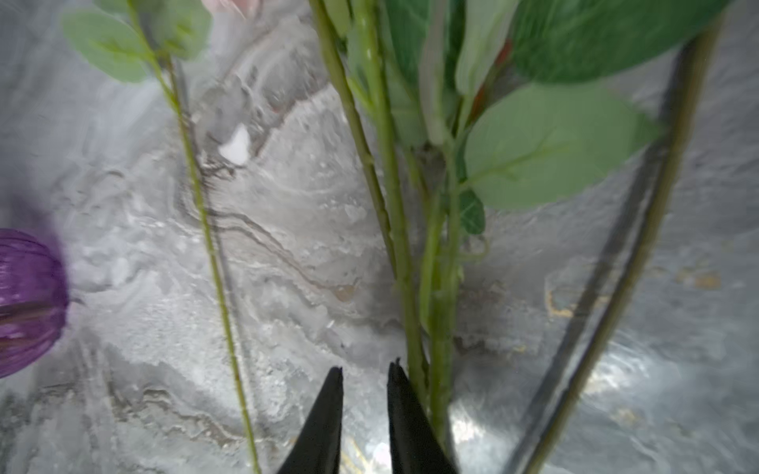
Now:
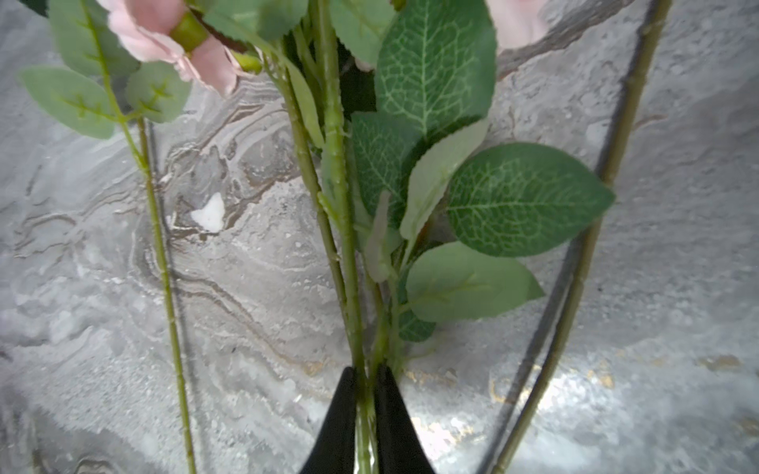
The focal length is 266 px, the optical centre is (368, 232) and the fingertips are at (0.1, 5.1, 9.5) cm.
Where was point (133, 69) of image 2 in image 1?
[157, 6]
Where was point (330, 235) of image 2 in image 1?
[362, 134]
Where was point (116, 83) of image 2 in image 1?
[143, 19]
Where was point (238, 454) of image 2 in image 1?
[276, 382]
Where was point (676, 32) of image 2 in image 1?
out of view
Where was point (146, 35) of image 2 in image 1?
out of view
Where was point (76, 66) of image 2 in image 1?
[104, 5]
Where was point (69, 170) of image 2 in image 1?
[115, 126]
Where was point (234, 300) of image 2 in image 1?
[263, 230]
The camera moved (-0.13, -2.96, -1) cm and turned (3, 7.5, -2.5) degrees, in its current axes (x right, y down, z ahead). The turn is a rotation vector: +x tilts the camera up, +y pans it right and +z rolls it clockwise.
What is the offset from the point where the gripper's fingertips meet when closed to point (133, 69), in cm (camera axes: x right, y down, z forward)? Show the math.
Match in image 1: (157, 6)
Lens distortion: small
Corrected for the turn = (157, 6) rotated by (-3, -7.5, 2.5) degrees = (117, -6)
Parallax in y = -6 - 69 = -75 px
Pixels from centre = -6 - 232 = -238 px
Depth = (focal length · move down - pixels from centre · move ahead) / parallax = (266 · (-2.96) - (-238) · (-1)) / (-75) = (-787.36 - 238) / (-75) = -1025.36 / (-75) = 13.7 cm
Right of the camera ≈ -12.2 cm
Down from the camera ≈ -7.9 cm
From the fingertips = (right, down, depth) - fingertips = (-12.2, -7.9, 13.7) - (0.1, 5.1, 9.5) = (-12.3, -13.0, 4.2) cm
If I closed now, would that point be between the fingertips? no
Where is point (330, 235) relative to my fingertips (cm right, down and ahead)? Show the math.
Match in image 1: (362, 134)
Lens distortion: small, but non-square pixels can throw off triangulation
Depth by eye ≈ 12.3 cm
Right of the camera = (x - centre x) · depth / focal length = (330 - 368) · 12.3 / 266 = -1.8 cm
Down from the camera = (y - centre y) · depth / focal length = (235 - 232) · 12.3 / 266 = 0.1 cm
From the fingertips = (right, down, depth) - fingertips = (-1.8, 0.1, 12.3) - (0.1, 5.1, 9.5) = (-1.9, -5.0, 2.8) cm
If I closed now, would that point be between the fingertips? no
